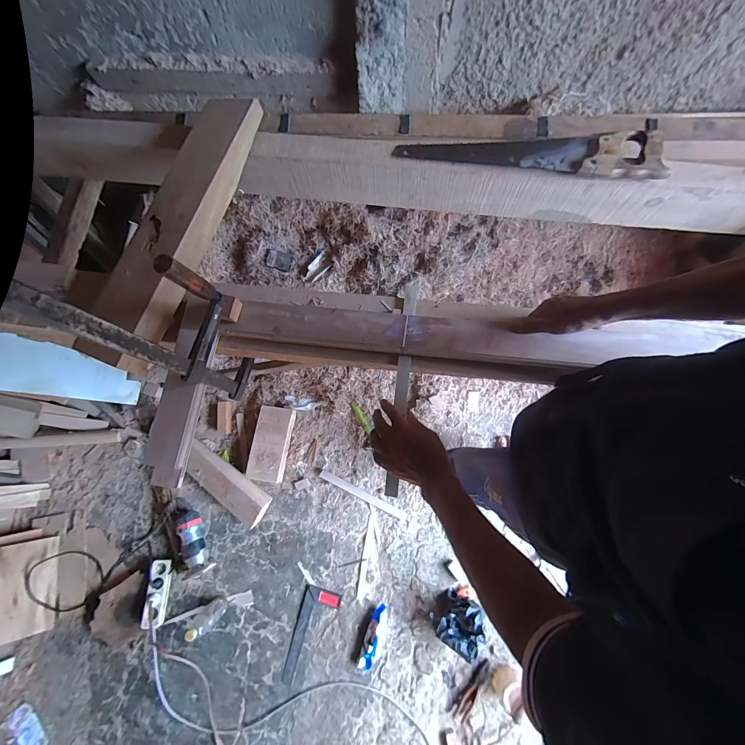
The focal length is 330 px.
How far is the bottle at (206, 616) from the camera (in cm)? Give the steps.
Edge pixels: (226, 597), (185, 641)
Physical size ≈ 19.1 cm
Size in the image = sqrt((226 - 185)^2 + (641 - 597)^2) = 60 px
Depth = focal length * physical size / size in the image = 330 * 19.1 / 60 = 105.1 cm
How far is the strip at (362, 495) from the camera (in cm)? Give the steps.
Edge pixels: (319, 473), (406, 518)
Physical size ≈ 35.7 cm
Size in the image = sqrt((406 - 319)^2 + (518 - 473)^2) = 98 px
Depth = focal length * physical size / size in the image = 330 * 35.7 / 98 = 120.2 cm
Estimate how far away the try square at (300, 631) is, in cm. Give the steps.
Edge pixels: (322, 588), (289, 686)
Physical size ≈ 34.7 cm
Size in the image = sqrt((322 - 289)^2 + (686 - 588)^2) = 103 px
Depth = focal length * physical size / size in the image = 330 * 34.7 / 103 = 111.2 cm
